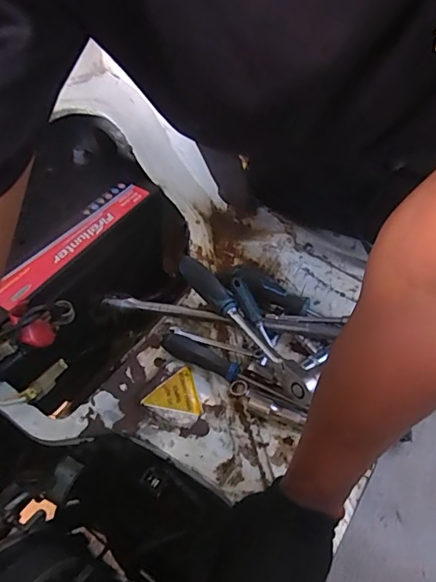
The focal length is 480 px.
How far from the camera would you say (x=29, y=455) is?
0.679 m

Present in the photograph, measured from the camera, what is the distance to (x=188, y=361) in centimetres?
57.5

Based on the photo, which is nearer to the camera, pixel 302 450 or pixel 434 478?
pixel 302 450

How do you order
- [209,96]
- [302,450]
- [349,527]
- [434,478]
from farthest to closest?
[434,478] > [349,527] > [302,450] > [209,96]

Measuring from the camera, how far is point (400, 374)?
0.287m

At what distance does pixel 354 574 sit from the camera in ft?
1.382

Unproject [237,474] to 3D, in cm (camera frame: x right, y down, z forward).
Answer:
(2.0, 18.3, 47.3)

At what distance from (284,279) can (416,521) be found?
322mm

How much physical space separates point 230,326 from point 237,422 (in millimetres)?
132

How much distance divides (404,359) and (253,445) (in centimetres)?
25.9

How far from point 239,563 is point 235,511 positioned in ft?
0.148

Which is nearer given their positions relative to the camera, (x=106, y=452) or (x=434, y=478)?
(x=434, y=478)

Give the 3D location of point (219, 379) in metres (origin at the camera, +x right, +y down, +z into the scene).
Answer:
(0.001, 0.103, 0.559)

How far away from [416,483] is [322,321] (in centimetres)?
20.6

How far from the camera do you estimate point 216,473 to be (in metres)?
0.475

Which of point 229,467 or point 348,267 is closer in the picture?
point 229,467

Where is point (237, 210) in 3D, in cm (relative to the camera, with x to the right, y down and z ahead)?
(2.8, -11.3, 68.3)

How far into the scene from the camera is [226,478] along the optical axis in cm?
47.1

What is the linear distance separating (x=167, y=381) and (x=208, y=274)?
143mm

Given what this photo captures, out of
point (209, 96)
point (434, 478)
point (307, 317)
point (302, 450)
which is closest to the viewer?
point (209, 96)

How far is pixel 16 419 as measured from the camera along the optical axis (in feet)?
1.650

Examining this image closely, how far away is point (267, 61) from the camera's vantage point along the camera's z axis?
248mm

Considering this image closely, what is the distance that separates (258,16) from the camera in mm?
230
